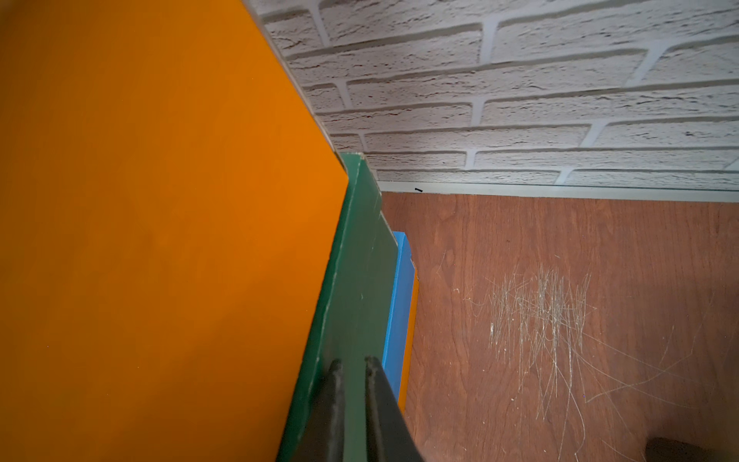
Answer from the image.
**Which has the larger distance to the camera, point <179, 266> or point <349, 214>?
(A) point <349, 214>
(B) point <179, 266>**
A

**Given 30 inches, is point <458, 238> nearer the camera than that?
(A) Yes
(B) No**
A

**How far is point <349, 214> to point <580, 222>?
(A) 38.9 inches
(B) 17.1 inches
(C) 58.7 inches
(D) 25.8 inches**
B

